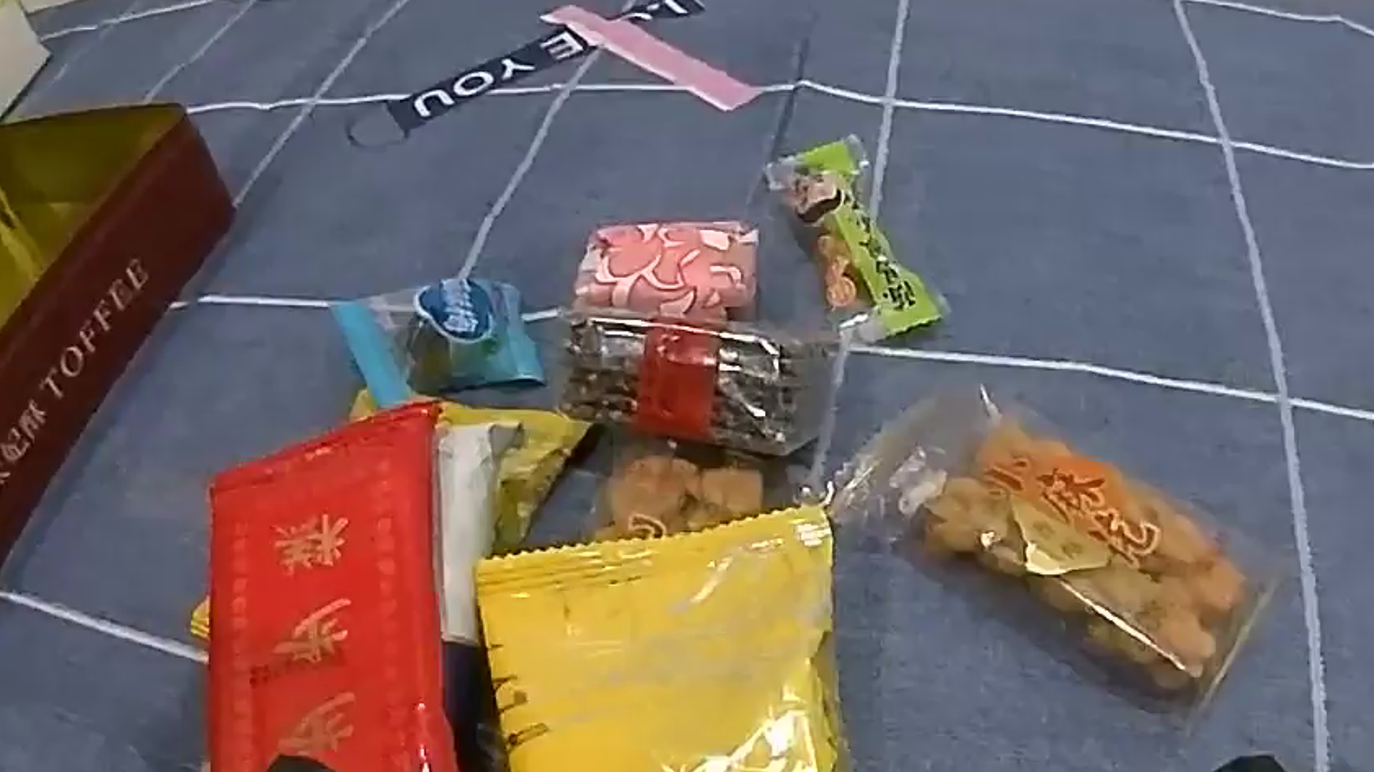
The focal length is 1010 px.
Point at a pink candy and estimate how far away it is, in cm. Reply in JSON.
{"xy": [666, 273], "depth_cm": 26.1}
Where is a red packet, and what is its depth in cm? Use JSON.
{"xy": [332, 656], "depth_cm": 17.9}
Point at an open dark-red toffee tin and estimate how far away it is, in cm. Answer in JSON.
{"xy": [30, 412], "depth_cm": 25.3}
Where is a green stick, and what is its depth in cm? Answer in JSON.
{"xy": [862, 248], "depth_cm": 27.9}
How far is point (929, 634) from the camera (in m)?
0.220
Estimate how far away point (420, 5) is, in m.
0.433
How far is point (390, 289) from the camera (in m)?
0.302
